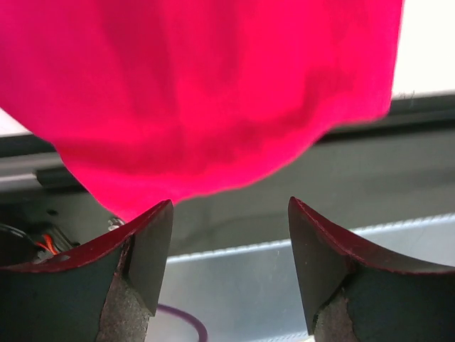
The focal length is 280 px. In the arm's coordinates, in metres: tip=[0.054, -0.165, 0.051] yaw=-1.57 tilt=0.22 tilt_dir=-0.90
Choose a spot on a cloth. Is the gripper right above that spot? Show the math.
Cloth: at (175, 100)
Going straight down, the gripper lands at: (217, 159)
Gap right in the picture ≈ -0.021 m
Gap up in the picture ≈ 0.044 m
Picture right, in the arm's axes = (cos(yaw), sin(yaw)) = (cos(-1.57), sin(-1.57)) = (0.001, -1.000)
Picture up, in the arm's axes = (-sin(yaw), cos(yaw)) = (1.000, 0.001)
Move = gap right × picture right + gap up × picture up = -0.021 × (0.001, -1.000) + 0.044 × (1.000, 0.001) = (0.044, 0.021) m
New position = tip + move = (0.054, -0.165) + (0.044, 0.021) = (0.098, -0.144) m
Length of the move = √(0.044² + 0.021²) = 0.049 m
Lined up (within 0.02 m)? 0.049 ≥ 0.02, so no
